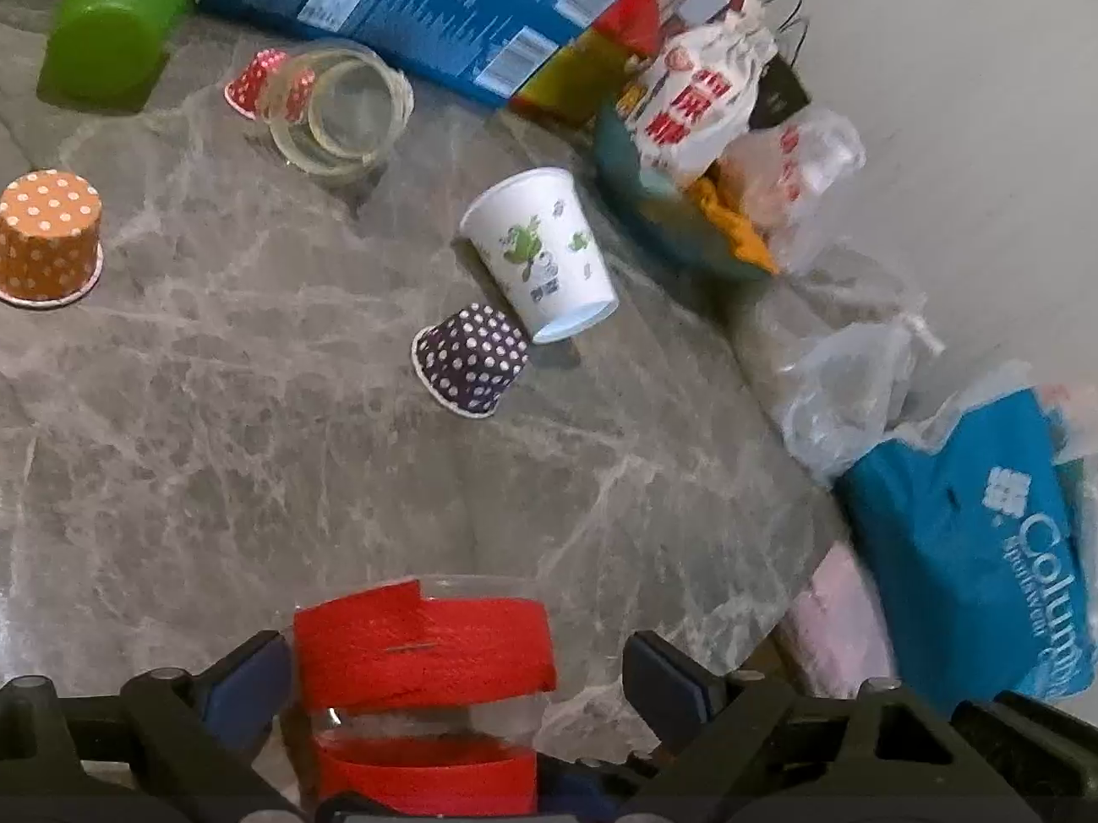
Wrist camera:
[request] Suppose a gust pushed the orange dotted paper cup at <40, 257> leftward in the camera's view. Would that bring it nearer to the white paper cup at <528, 226> side to side?
[reply] No.
[request] If an editor dragged the two together until they overlapped, respecting occlusion by depth, which of the orange dotted paper cup at <40, 257> or the navy dotted paper cup at <467, 360> would get covered?
[reply] The navy dotted paper cup.
[request] Which direction, right or left in the image, do you nudge the orange dotted paper cup at <40, 257> to move it nearer the navy dotted paper cup at <467, 360>?
[reply] Right.
[request] Would a student be correct in claiming the camera is closer to the green cup at <110, 13> than to the white paper cup at <528, 226>?
[reply] Yes.
[request] Pick the item nearer the photo's right edge: the navy dotted paper cup at <467, 360> or the green cup at <110, 13>?
[reply] The navy dotted paper cup.
[request] Suppose the image were accidentally flipped horizontally. Would the green cup at <110, 13> then show up to the left or right of the white paper cup at <528, 226>?
[reply] Right.
